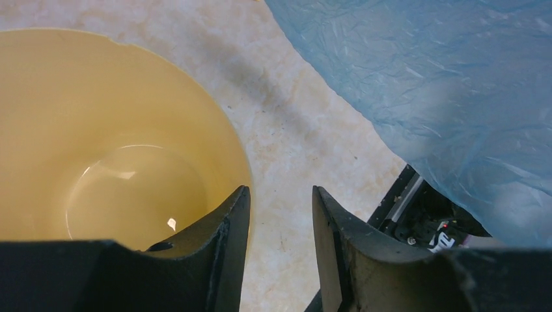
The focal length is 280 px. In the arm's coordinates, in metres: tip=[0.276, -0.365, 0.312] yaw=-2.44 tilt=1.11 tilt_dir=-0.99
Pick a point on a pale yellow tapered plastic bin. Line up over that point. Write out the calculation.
Pale yellow tapered plastic bin: at (123, 159)
Where the gripper would land: (231, 210)
Error right in the image ≈ -0.147 m
Error up in the image ≈ 0.061 m
Image right, in the arm's axes = (cos(yaw), sin(yaw)) = (cos(-2.44), sin(-2.44)) = (-0.764, -0.645)
Image up, in the arm's axes = (-sin(yaw), cos(yaw)) = (0.645, -0.764)
Move = error right * image right + error up * image up = -0.147 * (-0.764, -0.645) + 0.061 * (0.645, -0.764) = (0.152, 0.048) m
New position = tip + move = (0.276, -0.365) + (0.152, 0.048) = (0.428, -0.317) m
Length of the move = sqrt(0.152^2 + 0.048^2) = 0.159 m
Lined up before moving (within 0.02 m)? 0.159 >= 0.02, so no
